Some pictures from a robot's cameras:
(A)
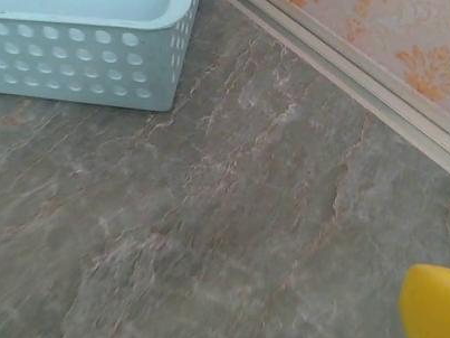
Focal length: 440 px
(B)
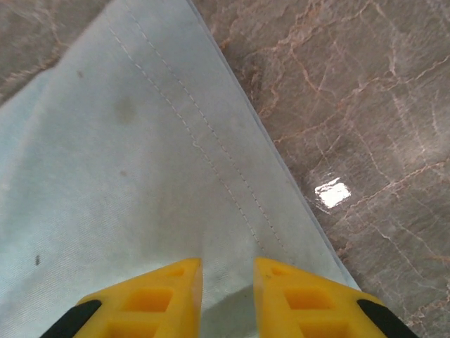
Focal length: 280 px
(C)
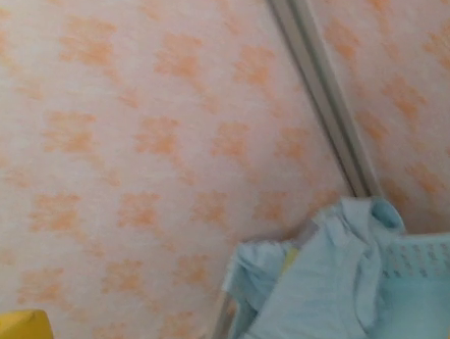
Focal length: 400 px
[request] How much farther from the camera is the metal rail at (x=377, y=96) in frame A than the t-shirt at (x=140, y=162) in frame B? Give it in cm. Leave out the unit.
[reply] 18.8
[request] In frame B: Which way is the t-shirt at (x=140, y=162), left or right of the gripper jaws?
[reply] left
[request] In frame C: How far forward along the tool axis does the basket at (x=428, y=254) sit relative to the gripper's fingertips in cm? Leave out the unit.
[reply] 29.3
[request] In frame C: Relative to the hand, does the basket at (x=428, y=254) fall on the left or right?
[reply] right
